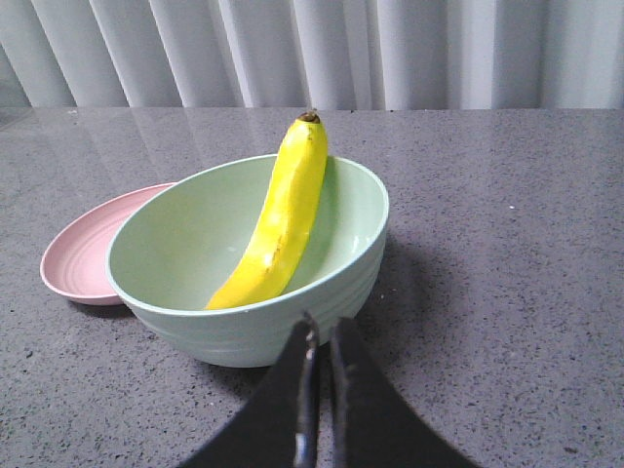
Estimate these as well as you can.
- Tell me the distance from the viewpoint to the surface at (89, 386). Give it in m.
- 0.357 m
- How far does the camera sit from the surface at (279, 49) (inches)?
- 29.6 in
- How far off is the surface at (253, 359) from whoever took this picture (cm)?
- 28.5 cm
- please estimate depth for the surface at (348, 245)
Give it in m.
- 0.384 m
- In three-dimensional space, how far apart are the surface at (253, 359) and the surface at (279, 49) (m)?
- 0.587 m
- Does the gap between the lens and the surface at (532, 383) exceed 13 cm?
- Yes
